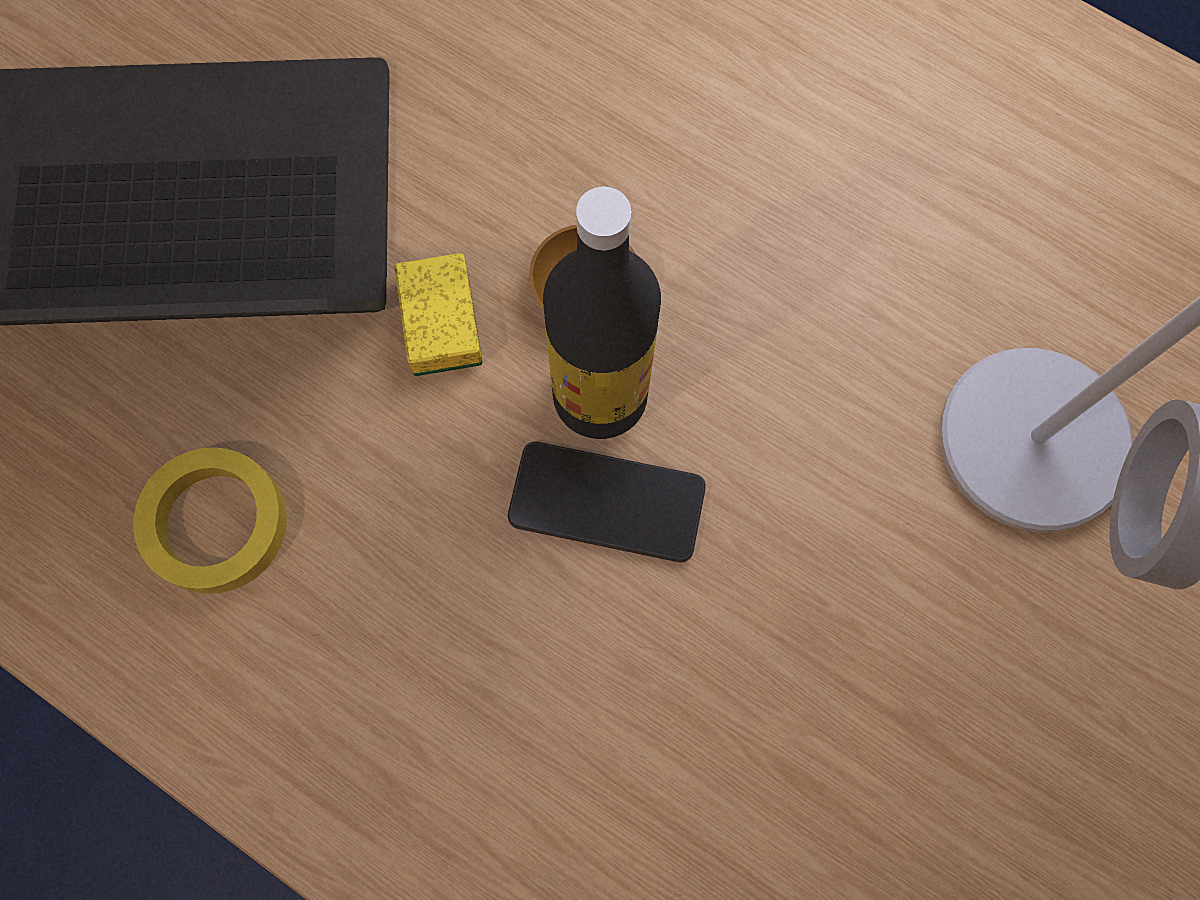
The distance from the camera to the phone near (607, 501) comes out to 87.1 centimeters.
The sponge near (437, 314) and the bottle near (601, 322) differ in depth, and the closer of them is the bottle.
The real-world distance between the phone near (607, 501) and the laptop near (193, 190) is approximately 43.3 centimeters.
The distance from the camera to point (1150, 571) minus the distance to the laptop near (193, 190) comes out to -36.6 centimeters.
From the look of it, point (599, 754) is 82.6 centimeters from the camera.
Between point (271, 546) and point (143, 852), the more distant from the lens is point (143, 852).
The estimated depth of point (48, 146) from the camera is 95.1 centimeters.
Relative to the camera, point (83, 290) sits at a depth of 91.4 centimeters.
